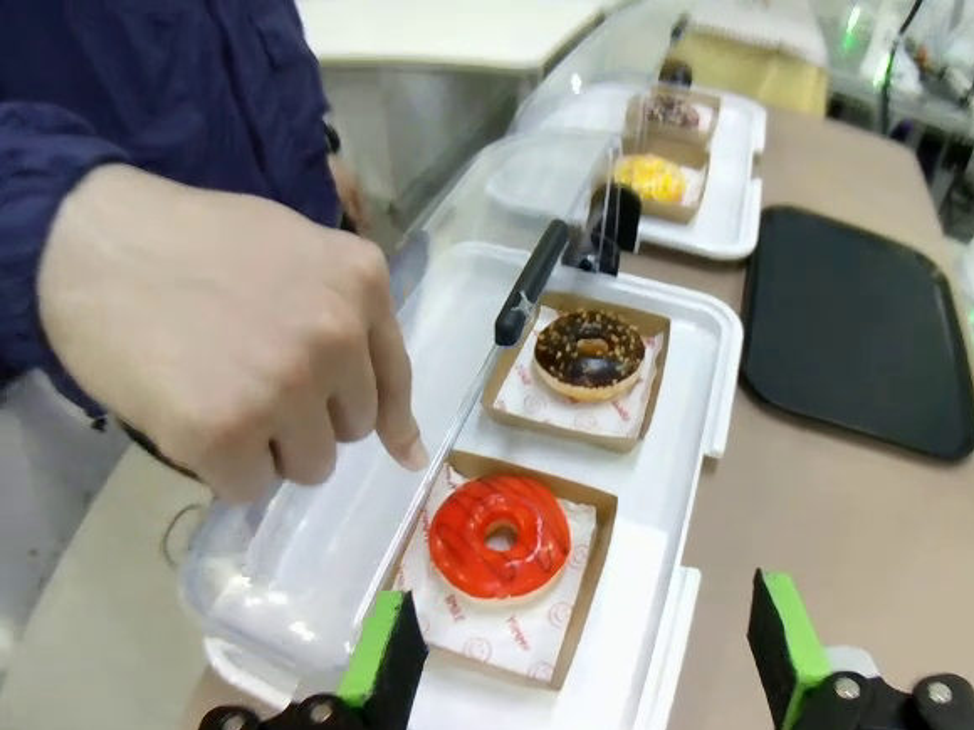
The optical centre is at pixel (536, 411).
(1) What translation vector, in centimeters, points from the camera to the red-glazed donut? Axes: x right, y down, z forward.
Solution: [-2.6, 6.0, 40.2]
